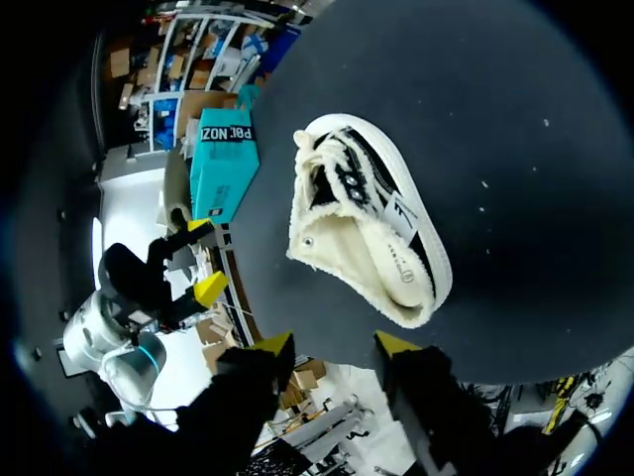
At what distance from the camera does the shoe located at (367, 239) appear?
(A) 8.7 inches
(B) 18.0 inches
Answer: A
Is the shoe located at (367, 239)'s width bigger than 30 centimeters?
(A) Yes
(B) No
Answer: B
